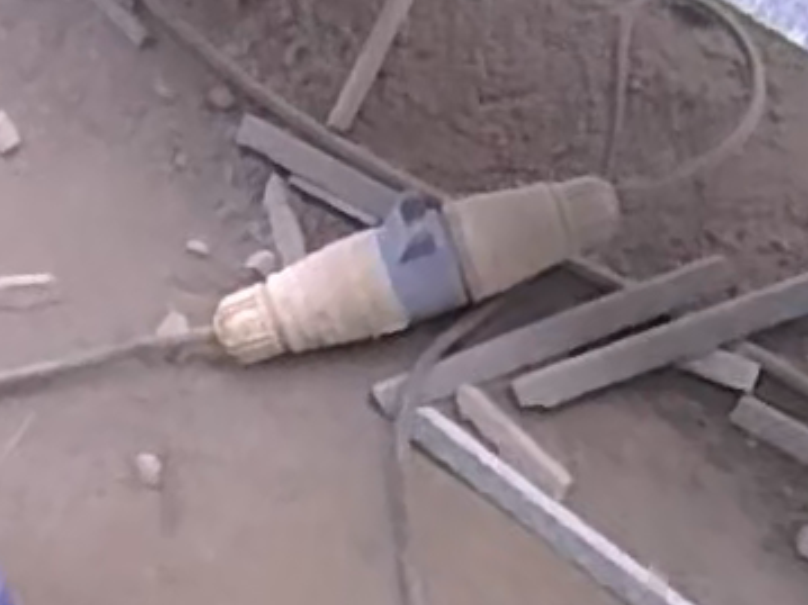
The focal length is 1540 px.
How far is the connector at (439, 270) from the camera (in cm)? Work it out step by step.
Endpoints: (211, 337), (615, 189)
True size ≈ 21.0 cm
Size in pixels = √((615 - 211)² + (337 - 189)²) = 430 px
Distance = focal length · true size / size in pixels = 1540 · 21.0 / 430 = 75.2 cm
